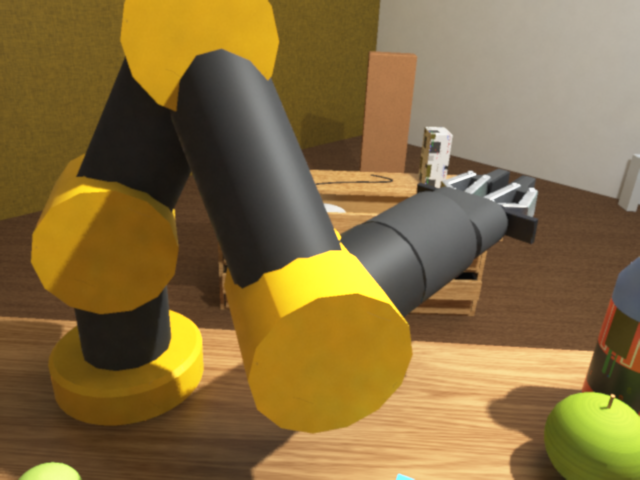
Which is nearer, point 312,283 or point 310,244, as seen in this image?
point 312,283

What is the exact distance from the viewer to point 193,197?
2.673 m

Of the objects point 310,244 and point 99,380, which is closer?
point 310,244

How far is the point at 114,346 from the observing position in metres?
0.402

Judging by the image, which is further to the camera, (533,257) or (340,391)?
(533,257)

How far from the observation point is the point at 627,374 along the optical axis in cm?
39.2

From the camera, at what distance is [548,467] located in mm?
389

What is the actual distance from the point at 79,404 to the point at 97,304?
0.286 feet

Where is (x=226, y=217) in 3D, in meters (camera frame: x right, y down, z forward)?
(-0.054, -0.013, 0.311)

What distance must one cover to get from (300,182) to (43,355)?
318 millimetres

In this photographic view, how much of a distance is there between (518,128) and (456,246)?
3.117 m

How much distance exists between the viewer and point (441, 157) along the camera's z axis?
1.615 m

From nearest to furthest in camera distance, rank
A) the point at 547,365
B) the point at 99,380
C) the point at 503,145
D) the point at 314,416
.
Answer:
the point at 314,416
the point at 99,380
the point at 547,365
the point at 503,145

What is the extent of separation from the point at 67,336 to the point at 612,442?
1.360 feet

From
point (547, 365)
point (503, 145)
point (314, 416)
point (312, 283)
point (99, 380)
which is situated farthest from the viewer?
point (503, 145)

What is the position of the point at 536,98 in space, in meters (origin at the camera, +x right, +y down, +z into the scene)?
(1.247, -0.815, 3.084)

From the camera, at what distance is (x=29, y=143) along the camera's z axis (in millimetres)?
2312

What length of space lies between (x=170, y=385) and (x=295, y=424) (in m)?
0.155

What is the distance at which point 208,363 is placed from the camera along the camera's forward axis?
478 millimetres

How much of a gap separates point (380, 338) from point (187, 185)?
2.666 m

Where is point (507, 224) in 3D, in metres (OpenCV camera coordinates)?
(0.146, -0.012, 0.417)

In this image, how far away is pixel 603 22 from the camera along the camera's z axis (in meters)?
2.742

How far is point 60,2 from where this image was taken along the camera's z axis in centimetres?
222.0
